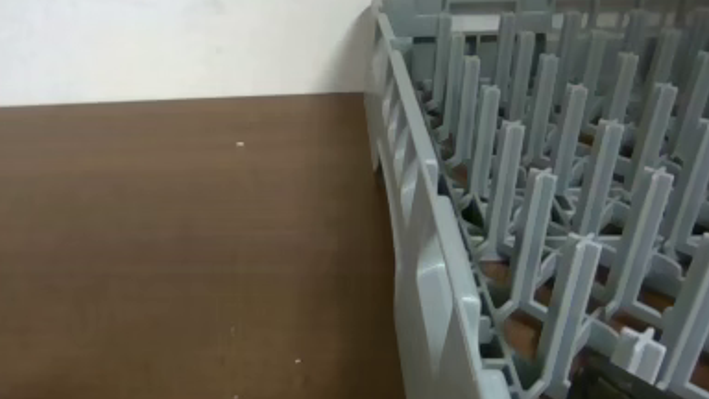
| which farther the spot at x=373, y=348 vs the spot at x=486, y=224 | the spot at x=486, y=224 |
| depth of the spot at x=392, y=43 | 42.2 centimetres |
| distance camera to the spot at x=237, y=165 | 48.6 centimetres |
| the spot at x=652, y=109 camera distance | 43.9 centimetres |
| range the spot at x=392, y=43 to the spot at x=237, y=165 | 16.1 centimetres |
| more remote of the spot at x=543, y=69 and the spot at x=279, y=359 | the spot at x=543, y=69 |
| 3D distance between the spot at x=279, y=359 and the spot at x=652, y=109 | 30.9 centimetres |
